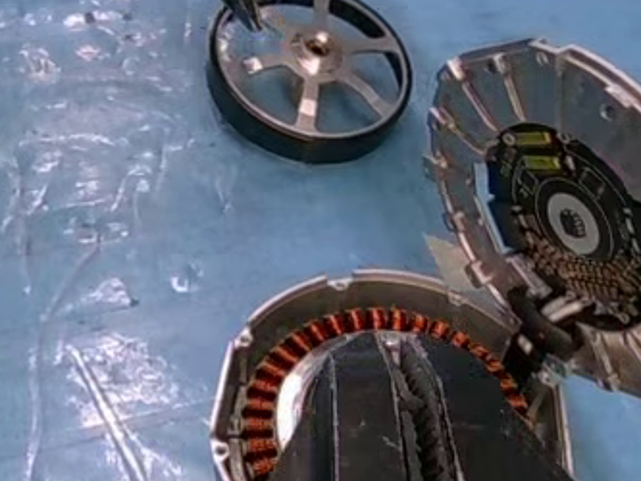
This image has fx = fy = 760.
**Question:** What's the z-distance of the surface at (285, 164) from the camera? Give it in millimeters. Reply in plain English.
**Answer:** Along the camera's viewing axis, the surface at (285, 164) is 310 millimeters out.

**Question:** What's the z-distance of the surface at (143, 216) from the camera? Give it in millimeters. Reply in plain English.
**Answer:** Along the camera's viewing axis, the surface at (143, 216) is 283 millimeters out.

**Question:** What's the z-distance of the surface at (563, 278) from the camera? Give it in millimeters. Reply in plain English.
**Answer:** Along the camera's viewing axis, the surface at (563, 278) is 188 millimeters out.

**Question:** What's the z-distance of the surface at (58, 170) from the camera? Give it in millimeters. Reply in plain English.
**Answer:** Along the camera's viewing axis, the surface at (58, 170) is 296 millimeters out.

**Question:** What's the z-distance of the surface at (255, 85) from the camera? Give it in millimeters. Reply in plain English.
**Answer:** Along the camera's viewing axis, the surface at (255, 85) is 325 millimeters out.

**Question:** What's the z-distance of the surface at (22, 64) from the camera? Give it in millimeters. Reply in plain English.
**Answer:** Along the camera's viewing axis, the surface at (22, 64) is 340 millimeters out.

